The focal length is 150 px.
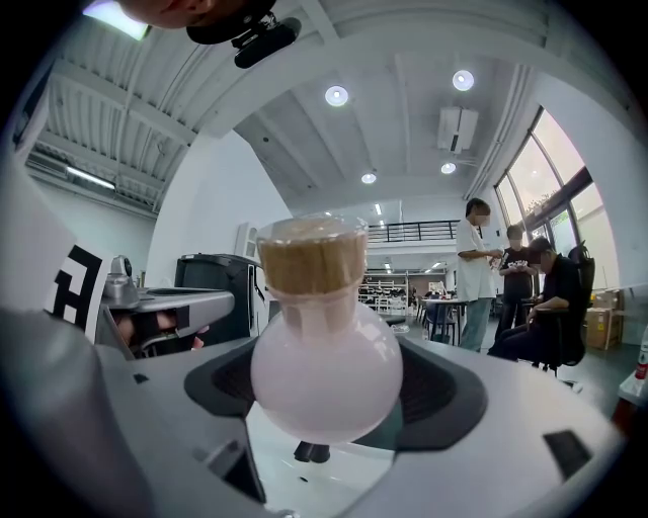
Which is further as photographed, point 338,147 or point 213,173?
point 338,147

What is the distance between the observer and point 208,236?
184.8 cm

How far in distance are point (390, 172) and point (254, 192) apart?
17.911 ft

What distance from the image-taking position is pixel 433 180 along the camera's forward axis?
16.368 ft

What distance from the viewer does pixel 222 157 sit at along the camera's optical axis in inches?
73.62

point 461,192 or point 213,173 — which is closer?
point 213,173

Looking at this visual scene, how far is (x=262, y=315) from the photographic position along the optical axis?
133.3 centimetres

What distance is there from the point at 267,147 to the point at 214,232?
177.46 inches

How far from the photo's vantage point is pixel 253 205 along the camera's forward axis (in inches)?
104.38

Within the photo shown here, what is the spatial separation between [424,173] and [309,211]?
530.2 cm

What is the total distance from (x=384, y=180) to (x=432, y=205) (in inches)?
88.46

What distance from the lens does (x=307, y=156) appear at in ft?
17.327

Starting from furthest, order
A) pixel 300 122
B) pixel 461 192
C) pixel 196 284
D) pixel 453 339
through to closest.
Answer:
pixel 461 192 > pixel 300 122 > pixel 453 339 > pixel 196 284

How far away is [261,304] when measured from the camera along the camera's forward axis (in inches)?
52.48

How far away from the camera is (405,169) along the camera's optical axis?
5.198m

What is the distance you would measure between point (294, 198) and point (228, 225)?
572.2 centimetres

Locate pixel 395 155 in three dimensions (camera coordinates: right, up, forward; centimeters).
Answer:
(255.3, 400.5, 474.1)

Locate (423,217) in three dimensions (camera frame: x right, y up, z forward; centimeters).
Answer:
(389.0, 182.6, 541.9)

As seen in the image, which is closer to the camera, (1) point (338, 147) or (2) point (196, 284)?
(2) point (196, 284)

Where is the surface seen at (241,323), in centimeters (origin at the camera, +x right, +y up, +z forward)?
(-68.9, -49.2, 108.9)

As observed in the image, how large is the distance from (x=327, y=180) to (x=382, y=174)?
2.436m

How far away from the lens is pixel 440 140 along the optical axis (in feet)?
10.781

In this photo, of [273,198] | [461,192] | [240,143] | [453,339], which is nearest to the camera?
[453,339]
